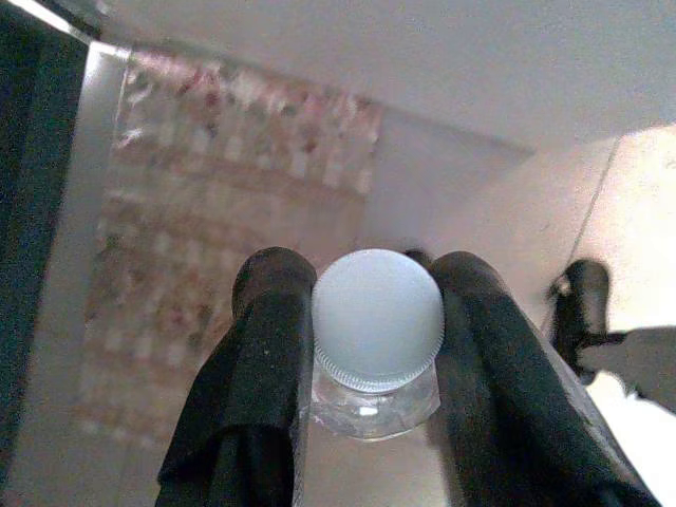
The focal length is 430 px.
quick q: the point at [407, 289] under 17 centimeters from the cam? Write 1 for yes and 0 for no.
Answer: 1
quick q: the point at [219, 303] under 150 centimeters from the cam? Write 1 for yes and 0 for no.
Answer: 1
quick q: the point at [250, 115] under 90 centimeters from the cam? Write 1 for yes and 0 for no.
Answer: 1
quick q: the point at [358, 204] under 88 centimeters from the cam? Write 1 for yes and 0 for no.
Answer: 1
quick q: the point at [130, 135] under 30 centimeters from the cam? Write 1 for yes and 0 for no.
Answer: 0
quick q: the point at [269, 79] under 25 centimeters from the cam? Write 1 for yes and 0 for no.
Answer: 0
